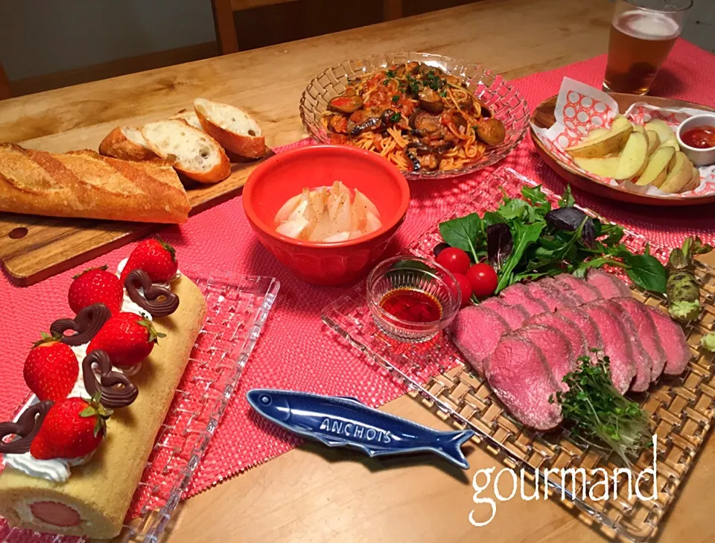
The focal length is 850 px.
Physically, the blue fish-shaped plate at <355, 424> is about 16.8 cm in length.
The camera is separated from the red ceramic bowl at <313, 176> by 79.4 cm.
Given the glass serving plate at <463, 70> and the sliced roast beef at <523, 382>, the farther one from the lens is the glass serving plate.
Between the green herb garnish at <551, 242> and the blue fish-shaped plate at <355, 424>, the one more in the foreground is the blue fish-shaped plate.
